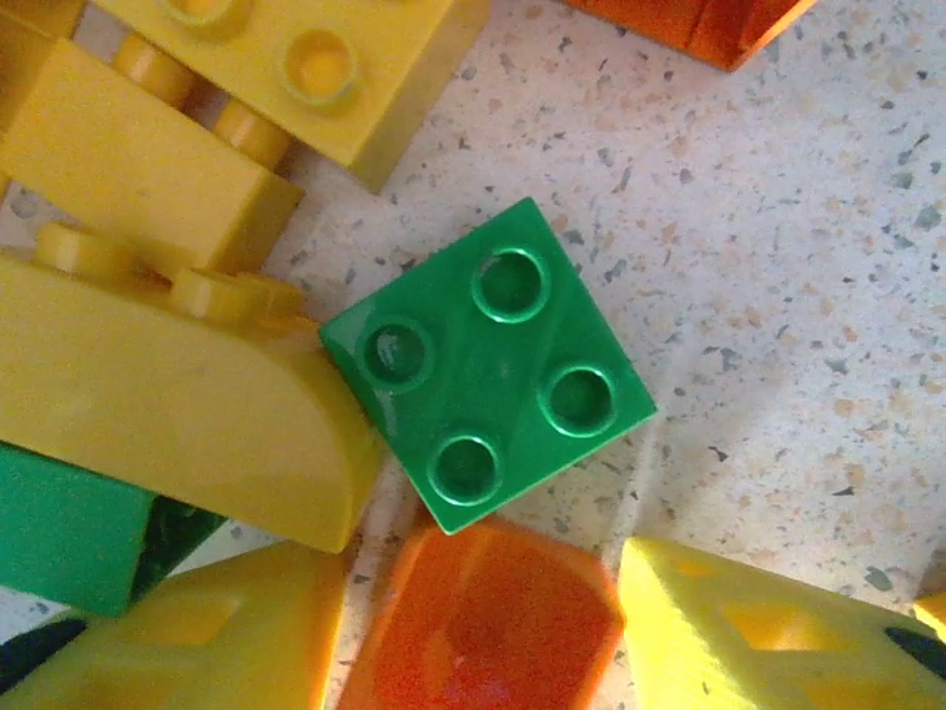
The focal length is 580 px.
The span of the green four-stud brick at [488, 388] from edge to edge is 3.0 cm.
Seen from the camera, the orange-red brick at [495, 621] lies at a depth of 8.0 cm.
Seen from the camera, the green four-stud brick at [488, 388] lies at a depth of 7.0 cm.
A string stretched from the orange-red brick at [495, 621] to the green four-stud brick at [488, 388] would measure 3.5 cm.
